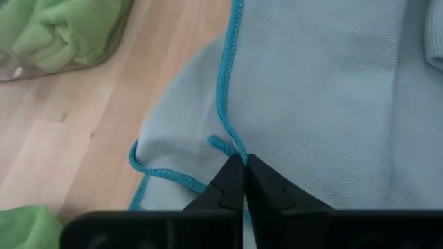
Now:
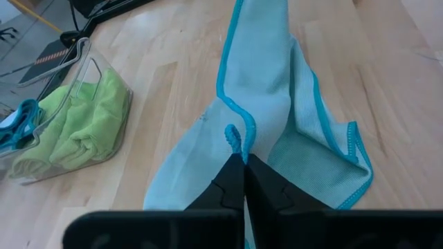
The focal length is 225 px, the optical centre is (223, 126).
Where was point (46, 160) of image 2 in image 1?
[8, 51]
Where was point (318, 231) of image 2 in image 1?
on the gripper
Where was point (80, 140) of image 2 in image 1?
[54, 26]
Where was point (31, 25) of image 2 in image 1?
out of view
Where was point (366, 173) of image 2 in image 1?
out of view
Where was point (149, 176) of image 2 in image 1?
[151, 95]
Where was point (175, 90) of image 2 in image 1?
out of view
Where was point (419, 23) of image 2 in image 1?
out of view
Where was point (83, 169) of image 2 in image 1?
[65, 74]
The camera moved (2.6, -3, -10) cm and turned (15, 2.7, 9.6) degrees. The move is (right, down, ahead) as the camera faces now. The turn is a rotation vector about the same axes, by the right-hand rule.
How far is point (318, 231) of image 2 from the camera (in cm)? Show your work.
In image 1: it moves with the camera, so can't triangulate
Depth by eye ≈ 3.9 cm
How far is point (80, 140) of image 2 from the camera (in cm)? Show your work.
In image 1: (54, 26)
Lens distortion: small
Without the rotation = (54, 26) rotated by (-15, -2.7, -9.6) degrees = (39, 117)
Shift in x = 39 - 80 = -41 px
Pixels from centre = 39 - 223 = -184 px
Depth = (focal length × move right - pixels from centre × move ahead) / shift = (225 × 2.6 - (-184) × (-10)) / (-41) = (585 - 1840) / (-41) = -1255 / (-41) = 30.6 cm
